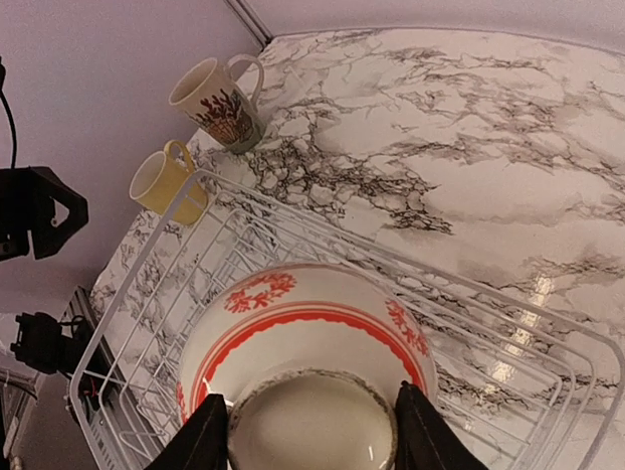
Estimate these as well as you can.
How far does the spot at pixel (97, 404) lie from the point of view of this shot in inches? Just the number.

17.0

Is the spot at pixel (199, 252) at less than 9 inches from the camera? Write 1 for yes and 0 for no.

0

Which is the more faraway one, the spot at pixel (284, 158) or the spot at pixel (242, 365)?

spot at pixel (284, 158)

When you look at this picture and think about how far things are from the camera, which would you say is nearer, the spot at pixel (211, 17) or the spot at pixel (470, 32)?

spot at pixel (470, 32)

